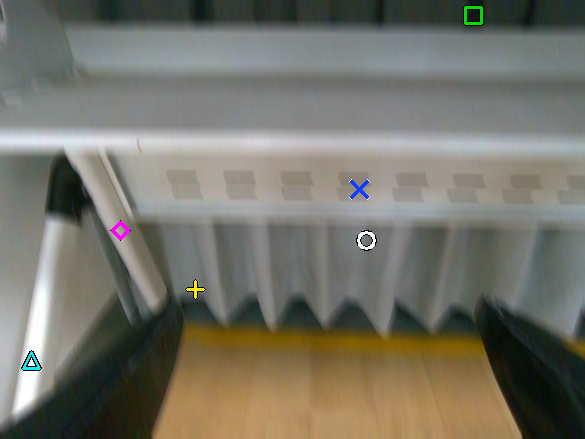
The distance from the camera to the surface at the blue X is 55.3 centimeters.
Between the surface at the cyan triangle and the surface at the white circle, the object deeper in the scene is the surface at the white circle.
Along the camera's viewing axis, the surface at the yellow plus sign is 81.0 centimeters out.
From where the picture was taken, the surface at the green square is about 51.5 centimeters away.
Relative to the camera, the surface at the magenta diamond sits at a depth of 56.6 centimeters.
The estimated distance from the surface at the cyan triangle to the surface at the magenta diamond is 21.1 centimeters.
